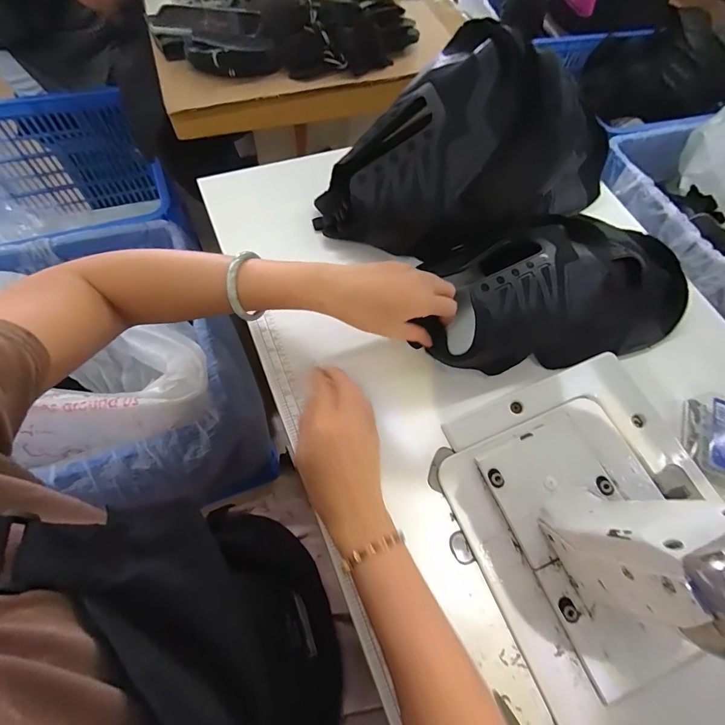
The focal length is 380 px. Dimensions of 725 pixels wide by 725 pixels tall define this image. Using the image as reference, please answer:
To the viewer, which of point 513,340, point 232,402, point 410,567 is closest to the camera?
point 410,567

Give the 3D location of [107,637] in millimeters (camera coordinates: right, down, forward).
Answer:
(-131, 141, 195)

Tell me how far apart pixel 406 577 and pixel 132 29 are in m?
1.099

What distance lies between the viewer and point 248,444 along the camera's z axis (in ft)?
2.175

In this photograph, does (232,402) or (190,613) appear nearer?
(190,613)

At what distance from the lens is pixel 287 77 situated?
56.9 centimetres

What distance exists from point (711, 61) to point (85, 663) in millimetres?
1705

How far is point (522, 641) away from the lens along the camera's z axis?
1.010 ft

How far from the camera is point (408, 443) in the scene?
1.214 feet

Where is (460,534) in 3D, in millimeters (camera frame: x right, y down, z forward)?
(88, 155, 341)

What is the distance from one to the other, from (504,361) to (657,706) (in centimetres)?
29.4

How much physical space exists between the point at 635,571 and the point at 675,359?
31.5 cm

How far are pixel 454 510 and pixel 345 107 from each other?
0.620 metres

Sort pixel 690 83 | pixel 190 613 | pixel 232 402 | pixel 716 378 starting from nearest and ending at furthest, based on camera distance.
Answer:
pixel 190 613
pixel 716 378
pixel 232 402
pixel 690 83

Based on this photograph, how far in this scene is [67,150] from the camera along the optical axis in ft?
2.882

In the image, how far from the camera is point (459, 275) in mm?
444

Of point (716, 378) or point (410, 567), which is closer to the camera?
point (410, 567)

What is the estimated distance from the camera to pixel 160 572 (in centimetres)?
23.6

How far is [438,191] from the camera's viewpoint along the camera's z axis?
38.3 cm

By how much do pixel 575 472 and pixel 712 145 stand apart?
1.003 meters

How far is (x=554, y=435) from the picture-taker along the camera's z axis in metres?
0.361

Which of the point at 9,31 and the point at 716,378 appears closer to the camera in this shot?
the point at 716,378

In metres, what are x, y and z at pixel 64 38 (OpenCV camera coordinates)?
(-0.602, -0.653, 0.766)
